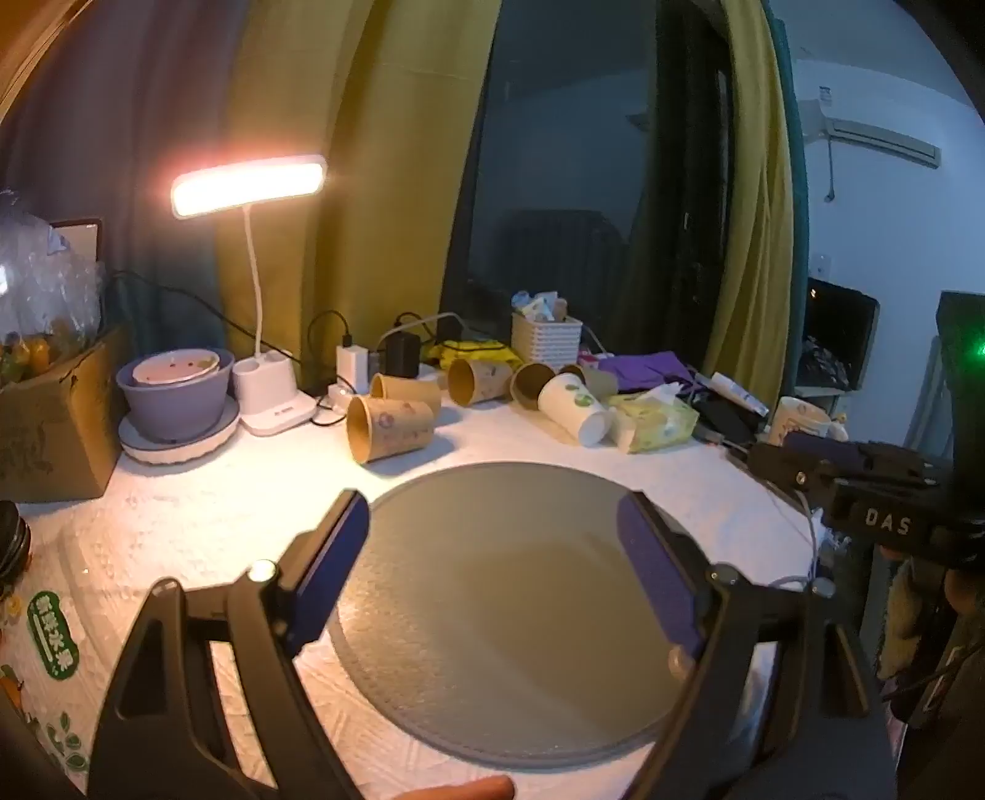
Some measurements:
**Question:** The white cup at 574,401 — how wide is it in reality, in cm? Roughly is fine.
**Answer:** Close to 6 centimeters.

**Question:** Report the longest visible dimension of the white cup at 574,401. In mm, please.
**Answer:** Looks like 104 millimeters.

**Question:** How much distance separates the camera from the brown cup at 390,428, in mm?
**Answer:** I'd say 376 millimeters.

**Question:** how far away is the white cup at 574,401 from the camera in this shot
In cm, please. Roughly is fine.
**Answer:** Close to 47 centimeters.

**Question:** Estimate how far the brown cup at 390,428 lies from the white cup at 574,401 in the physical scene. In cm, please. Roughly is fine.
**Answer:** About 23 centimeters.

